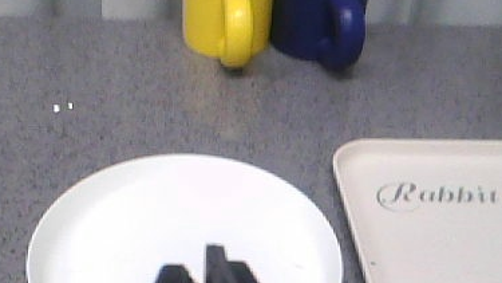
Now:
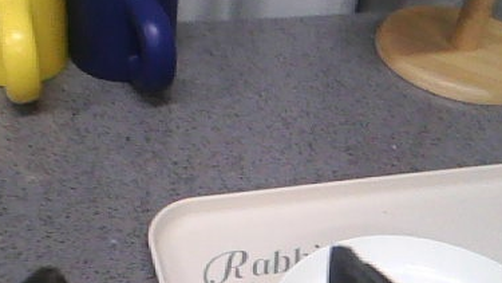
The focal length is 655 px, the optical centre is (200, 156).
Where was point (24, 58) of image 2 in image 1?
[242, 29]
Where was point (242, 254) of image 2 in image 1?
[411, 185]
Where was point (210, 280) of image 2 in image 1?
[382, 199]
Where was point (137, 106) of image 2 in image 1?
[324, 78]
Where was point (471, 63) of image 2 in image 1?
out of view
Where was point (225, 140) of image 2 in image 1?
[400, 108]
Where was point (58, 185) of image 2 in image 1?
[259, 125]
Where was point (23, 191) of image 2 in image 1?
[232, 126]
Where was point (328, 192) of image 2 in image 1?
[493, 150]
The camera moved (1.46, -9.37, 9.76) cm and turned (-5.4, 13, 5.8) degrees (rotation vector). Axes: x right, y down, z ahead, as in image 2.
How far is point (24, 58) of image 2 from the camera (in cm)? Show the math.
Same point in image 1: (242, 29)
Lens distortion: small
Corrected for the turn = (242, 29) rotated by (5.4, -13, -5.8) degrees = (75, -35)
Shift in y = -35 - 58 = -93 px
Pixels from centre = -35 - 156 = -191 px
Depth = (focal length × move down - pixels from centre × move ahead) / shift = (655 × (-9.37) - (-191) × 9.76) / (-93) = (-6137.35 - (-1864.16)) / (-93) = -4273.19 / (-93) = 45.9 cm
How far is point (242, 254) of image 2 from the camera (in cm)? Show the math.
Same point in image 1: (411, 185)
Lens distortion: small
Corrected for the turn = (411, 185) rotated by (5.4, -13, -5.8) degrees = (255, 110)
Shift in y = 110 - 254 = -144 px
Pixels from centre = 110 - 156 = -46 px
Depth = (focal length × move down - pixels from centre × move ahead) / shift = (655 × (-9.37) - (-46) × 9.76) / (-144) = (-6137.35 - (-448.96)) / (-144) = -5688.39 / (-144) = 39.5 cm
